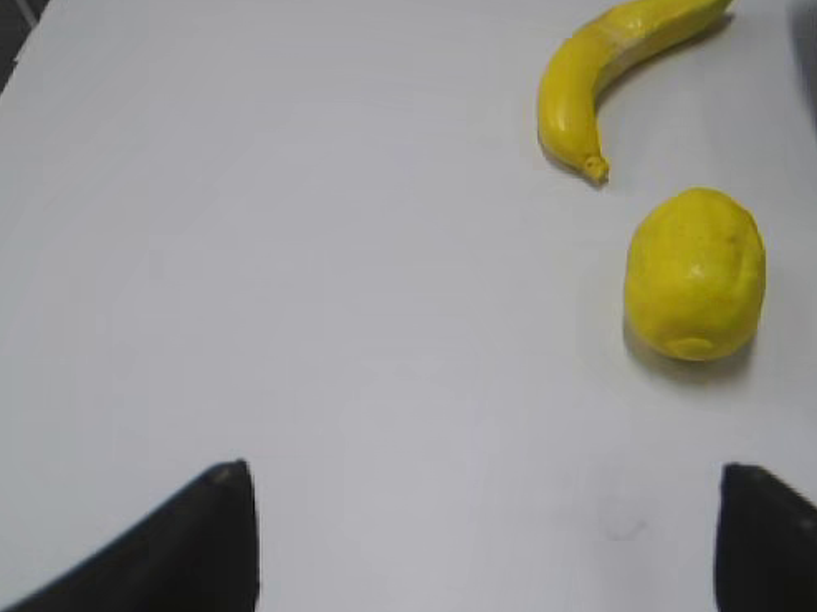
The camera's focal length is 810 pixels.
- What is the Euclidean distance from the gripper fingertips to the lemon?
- About 251 mm from the lemon.
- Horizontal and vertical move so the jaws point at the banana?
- Roughly 82 mm right and 36 mm up.
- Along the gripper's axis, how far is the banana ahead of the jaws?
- It's 404 mm.
